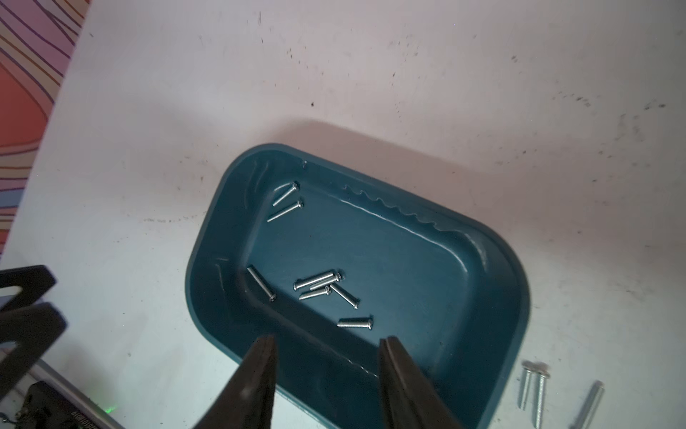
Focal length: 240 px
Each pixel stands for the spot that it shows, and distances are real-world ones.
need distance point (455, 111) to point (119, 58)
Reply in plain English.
They're about 445 mm apart.
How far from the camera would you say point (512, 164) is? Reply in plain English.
The camera is 219 mm from point (512, 164).
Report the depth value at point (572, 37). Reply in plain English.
Maybe 219 mm.
